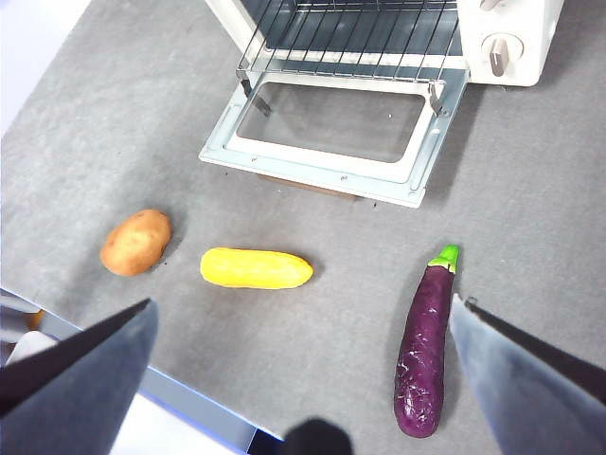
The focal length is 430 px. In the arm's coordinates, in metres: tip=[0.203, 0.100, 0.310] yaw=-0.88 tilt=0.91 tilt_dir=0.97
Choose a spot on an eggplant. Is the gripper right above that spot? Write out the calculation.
Eggplant: at (419, 369)
Where the gripper would land: (418, 412)
Offset right in the picture ≈ 0.006 m
Offset up in the picture ≈ 0.032 m
Picture right, in the arm's axes = (cos(yaw), sin(yaw)) = (cos(-0.88), sin(-0.88)) = (0.637, -0.771)
Picture up, in the arm's axes = (-sin(yaw), cos(yaw)) = (0.771, 0.637)
Move = offset right * picture right + offset up * picture up = 0.006 * (0.637, -0.771) + 0.032 * (0.771, 0.637) = (0.028, 0.016) m
Target = tip + move = (0.203, 0.100) + (0.028, 0.016) = (0.231, 0.116) m
Length of the move = sqrt(0.028^2 + 0.016^2) = 0.032 m
Lined up (within 0.02 m)? 0.032 >= 0.02, so no
